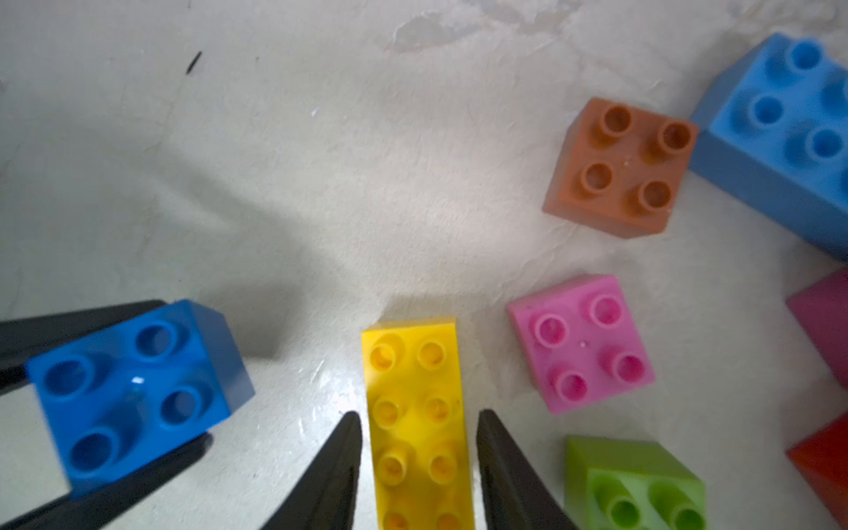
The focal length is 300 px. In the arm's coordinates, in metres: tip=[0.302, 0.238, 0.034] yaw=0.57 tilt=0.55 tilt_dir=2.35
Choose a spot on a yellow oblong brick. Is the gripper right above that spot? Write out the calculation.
Yellow oblong brick: at (416, 368)
Going straight down, the gripper lands at: (421, 432)
Error right in the picture ≈ -0.002 m
Error up in the picture ≈ 0.019 m
Picture right, in the arm's axes = (cos(yaw), sin(yaw)) = (cos(0.57), sin(0.57)) = (0.842, 0.540)
Picture up, in the arm's axes = (-sin(yaw), cos(yaw)) = (-0.540, 0.842)
Move = error right × picture right + error up × picture up = -0.002 × (0.842, 0.540) + 0.019 × (-0.540, 0.842) = (-0.012, 0.015) m
New position = tip + move = (0.302, 0.238) + (-0.012, 0.015) = (0.290, 0.253) m
Distance to move = √((-0.012)² + 0.015²) = 0.019 m
Lined up (within 0.02 m)? 0.019 < 0.02, so yes
